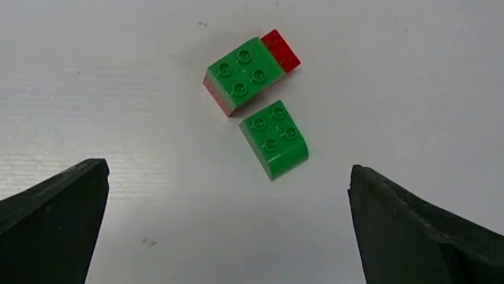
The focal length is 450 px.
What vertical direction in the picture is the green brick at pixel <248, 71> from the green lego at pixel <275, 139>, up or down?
Up
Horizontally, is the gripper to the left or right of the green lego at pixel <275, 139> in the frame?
Left
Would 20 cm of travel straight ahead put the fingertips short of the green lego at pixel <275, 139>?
No
